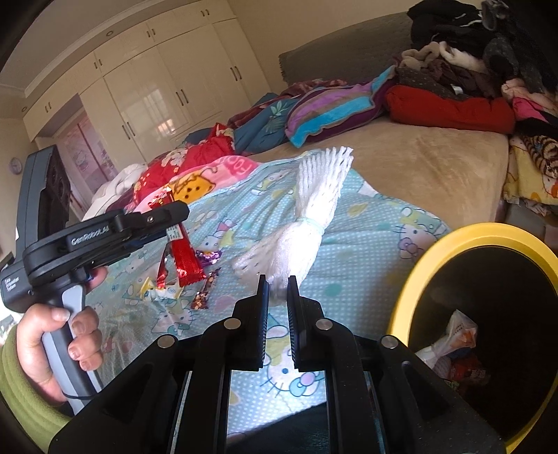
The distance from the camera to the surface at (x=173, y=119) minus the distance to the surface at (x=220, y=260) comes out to 1880 millimeters.
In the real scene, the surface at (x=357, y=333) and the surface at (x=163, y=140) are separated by 2909 millimeters, point to point.
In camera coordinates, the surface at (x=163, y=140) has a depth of 2314 millimeters.
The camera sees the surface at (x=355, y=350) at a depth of 64 millimeters.
